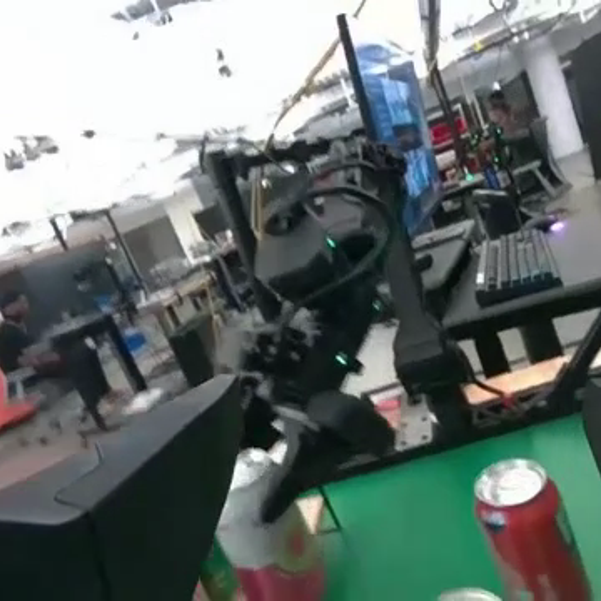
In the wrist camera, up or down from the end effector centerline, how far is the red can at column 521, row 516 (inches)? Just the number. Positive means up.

-8.5

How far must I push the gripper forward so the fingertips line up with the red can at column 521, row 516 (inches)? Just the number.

8.3

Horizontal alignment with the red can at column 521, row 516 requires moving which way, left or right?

right

